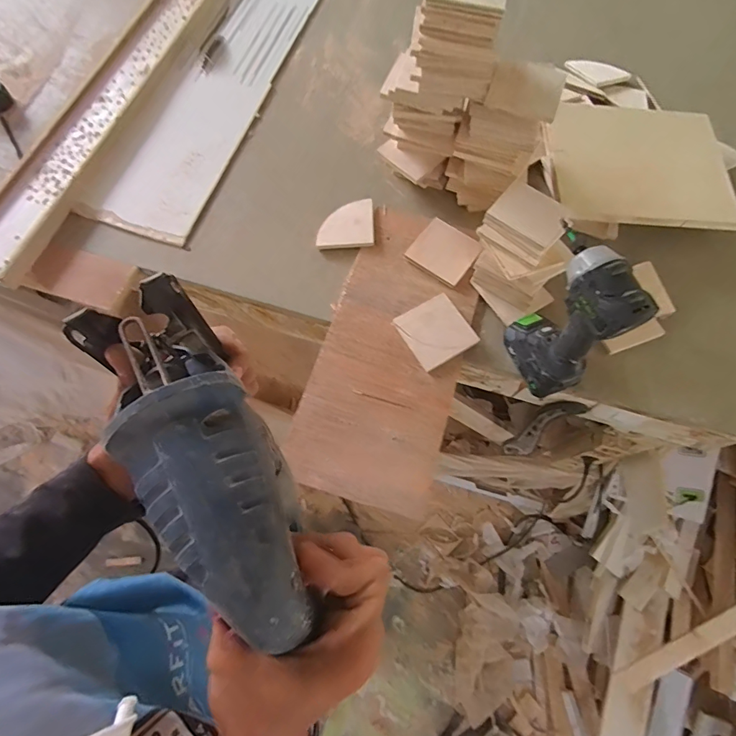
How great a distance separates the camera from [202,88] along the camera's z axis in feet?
2.789

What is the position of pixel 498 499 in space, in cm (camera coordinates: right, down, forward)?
(39.5, 39.7, 132.1)

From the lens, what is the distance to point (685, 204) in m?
0.714

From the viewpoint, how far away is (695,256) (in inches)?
28.72

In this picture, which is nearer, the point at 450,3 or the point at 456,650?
the point at 450,3

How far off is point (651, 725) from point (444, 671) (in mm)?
495

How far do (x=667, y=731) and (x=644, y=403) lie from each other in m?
0.939

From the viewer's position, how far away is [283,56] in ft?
2.934

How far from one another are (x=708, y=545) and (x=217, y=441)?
127.8 centimetres

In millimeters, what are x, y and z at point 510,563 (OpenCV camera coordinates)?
(414, 570, 1275)

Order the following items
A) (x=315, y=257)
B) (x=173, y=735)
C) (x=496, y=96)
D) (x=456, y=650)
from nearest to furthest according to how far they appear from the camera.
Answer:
1. (x=173, y=735)
2. (x=496, y=96)
3. (x=315, y=257)
4. (x=456, y=650)

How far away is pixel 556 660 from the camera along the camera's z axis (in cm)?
118.4

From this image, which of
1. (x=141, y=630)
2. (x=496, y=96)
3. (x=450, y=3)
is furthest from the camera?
(x=496, y=96)

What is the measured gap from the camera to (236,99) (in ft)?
2.781

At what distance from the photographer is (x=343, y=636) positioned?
0.220 meters

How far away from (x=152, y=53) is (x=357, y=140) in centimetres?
45.4

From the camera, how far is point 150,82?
0.830m

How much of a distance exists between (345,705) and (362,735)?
0.256 ft

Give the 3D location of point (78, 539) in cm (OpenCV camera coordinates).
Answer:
(-23.5, 14.0, 35.5)

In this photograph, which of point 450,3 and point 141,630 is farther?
point 450,3

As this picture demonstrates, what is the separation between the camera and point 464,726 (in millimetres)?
1124

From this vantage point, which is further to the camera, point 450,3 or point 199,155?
point 199,155

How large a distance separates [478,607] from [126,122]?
1398 mm
